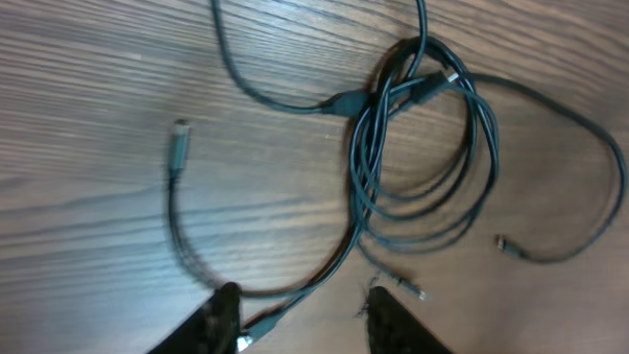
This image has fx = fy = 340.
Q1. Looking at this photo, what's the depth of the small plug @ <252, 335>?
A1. 11.1 inches.

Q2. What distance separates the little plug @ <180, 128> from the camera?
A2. 8.4 inches.

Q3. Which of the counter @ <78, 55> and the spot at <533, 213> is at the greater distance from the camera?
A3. The spot at <533, 213>.

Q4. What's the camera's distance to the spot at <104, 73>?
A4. 7.6 inches.

